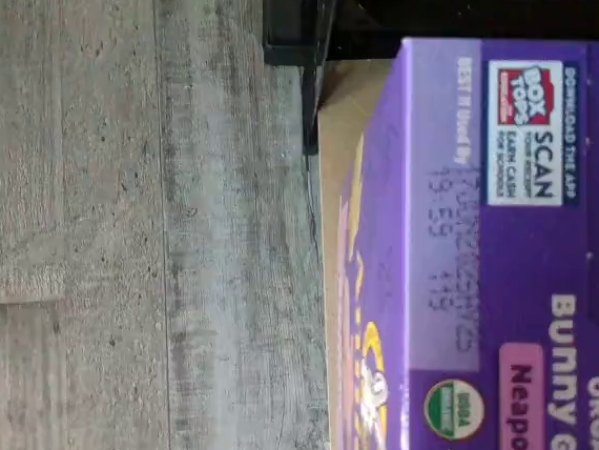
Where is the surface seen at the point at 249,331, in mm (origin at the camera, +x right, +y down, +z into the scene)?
(-29, 63, 373)

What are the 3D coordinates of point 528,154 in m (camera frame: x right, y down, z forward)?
(0.038, -0.012, 0.106)

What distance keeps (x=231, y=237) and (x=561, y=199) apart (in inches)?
11.26

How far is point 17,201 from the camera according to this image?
0.375 m

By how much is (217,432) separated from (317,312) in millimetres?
90

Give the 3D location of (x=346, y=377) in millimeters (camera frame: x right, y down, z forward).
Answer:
(15, 49, 200)

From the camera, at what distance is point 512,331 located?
0.104 meters

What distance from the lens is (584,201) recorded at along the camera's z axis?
105 mm

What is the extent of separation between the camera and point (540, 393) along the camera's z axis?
103 mm

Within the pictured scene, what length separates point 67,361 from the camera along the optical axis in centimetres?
36.7

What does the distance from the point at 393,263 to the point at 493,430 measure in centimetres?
3.3

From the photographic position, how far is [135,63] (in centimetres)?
38.5

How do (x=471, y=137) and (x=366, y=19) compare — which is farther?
(x=366, y=19)

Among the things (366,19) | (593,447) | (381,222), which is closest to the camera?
(593,447)

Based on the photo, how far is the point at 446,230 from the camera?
0.348 feet

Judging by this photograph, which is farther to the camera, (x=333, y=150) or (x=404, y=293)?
(x=333, y=150)

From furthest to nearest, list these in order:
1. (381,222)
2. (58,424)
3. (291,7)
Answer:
1. (58,424)
2. (291,7)
3. (381,222)

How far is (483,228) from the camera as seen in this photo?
10.6 cm

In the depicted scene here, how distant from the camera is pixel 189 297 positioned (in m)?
0.374

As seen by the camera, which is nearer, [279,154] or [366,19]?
[366,19]

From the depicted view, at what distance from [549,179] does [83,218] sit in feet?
1.041

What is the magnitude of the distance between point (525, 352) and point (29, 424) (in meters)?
0.334
